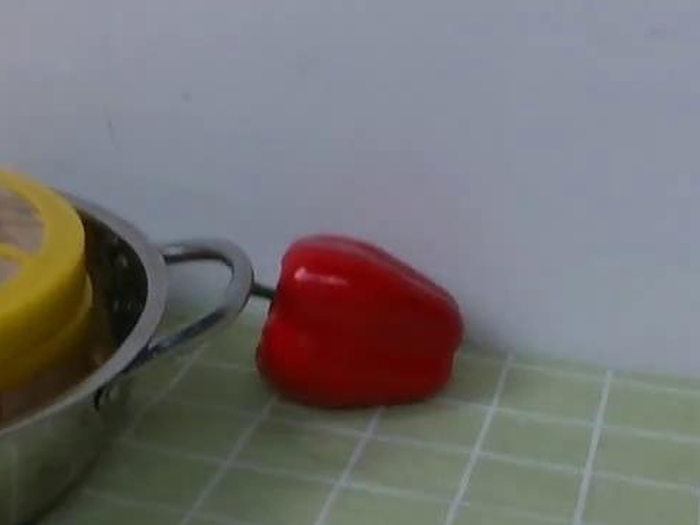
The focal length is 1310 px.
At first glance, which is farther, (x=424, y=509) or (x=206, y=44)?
(x=206, y=44)

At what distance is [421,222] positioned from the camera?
59.6 centimetres

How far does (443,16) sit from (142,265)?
0.163 metres

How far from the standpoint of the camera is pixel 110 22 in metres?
0.597

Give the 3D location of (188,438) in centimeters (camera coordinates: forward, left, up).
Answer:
(53.6, 6.6, -7.2)

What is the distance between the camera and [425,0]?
0.552m

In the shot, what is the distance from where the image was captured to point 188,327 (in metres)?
0.469

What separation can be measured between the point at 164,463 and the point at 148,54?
19.0 cm

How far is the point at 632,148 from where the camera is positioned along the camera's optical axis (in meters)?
0.555

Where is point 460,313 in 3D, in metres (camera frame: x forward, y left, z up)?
(0.572, -0.048, -0.022)

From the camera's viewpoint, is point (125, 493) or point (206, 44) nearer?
point (125, 493)

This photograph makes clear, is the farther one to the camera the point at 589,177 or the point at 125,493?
the point at 589,177

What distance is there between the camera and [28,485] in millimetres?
447

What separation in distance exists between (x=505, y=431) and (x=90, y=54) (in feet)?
0.827

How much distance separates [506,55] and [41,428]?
25.0 cm

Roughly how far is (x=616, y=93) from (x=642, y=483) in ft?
0.533

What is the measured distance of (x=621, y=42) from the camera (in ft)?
1.762

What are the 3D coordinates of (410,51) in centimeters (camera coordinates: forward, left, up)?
(56.4, -2.6, 9.0)

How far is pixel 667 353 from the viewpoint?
591mm

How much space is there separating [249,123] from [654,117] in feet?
0.590

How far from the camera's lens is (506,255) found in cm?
59.2
